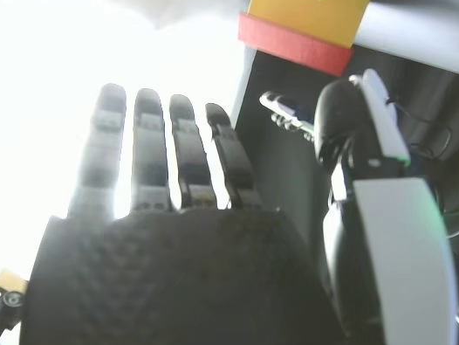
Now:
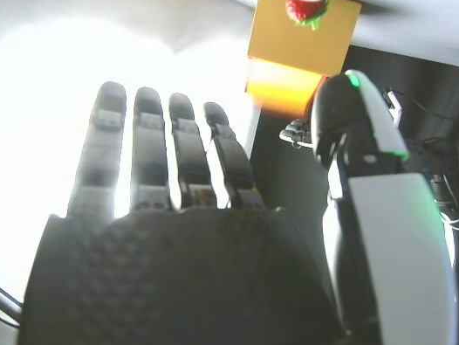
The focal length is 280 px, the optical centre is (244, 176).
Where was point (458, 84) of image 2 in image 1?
[436, 86]
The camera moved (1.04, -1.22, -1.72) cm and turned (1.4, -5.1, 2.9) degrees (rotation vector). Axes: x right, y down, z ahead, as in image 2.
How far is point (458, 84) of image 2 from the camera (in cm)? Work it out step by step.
Same point in image 1: (436, 86)
Lens distortion: too large to triangulate
Estimated depth ≈ 72.1 cm
